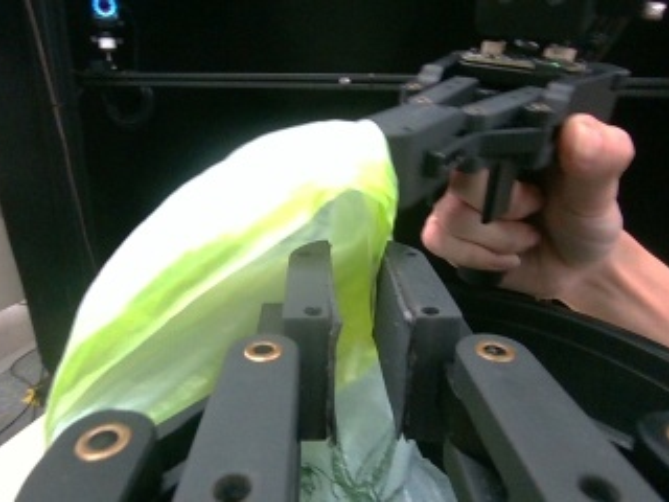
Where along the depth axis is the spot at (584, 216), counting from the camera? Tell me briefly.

Measured from the camera, the spot at (584, 216) is 215 millimetres away.

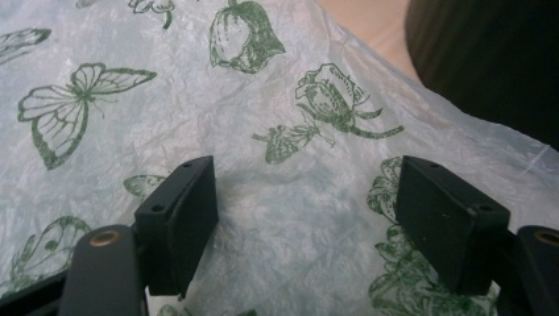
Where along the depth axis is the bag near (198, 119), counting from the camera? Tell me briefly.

Measured from the camera, the bag near (198, 119) is 125 millimetres away.

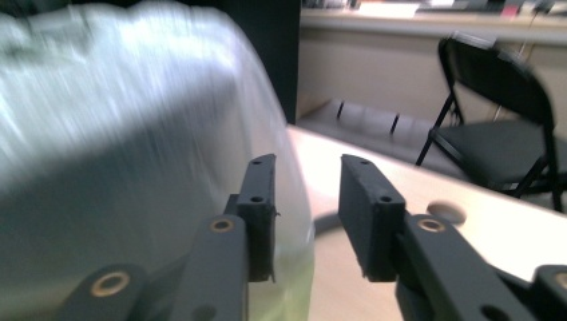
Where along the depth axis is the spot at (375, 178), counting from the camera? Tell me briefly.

Measured from the camera, the spot at (375, 178) is 87 millimetres away.

